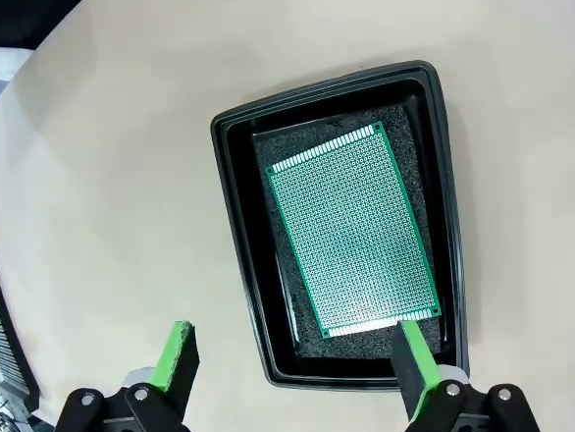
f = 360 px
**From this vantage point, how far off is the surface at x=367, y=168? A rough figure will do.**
Around 19cm.

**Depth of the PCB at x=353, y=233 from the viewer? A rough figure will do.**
Around 20cm.

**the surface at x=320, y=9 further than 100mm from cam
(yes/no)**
Yes.

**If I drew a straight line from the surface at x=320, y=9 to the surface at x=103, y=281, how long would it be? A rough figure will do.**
Around 32cm.

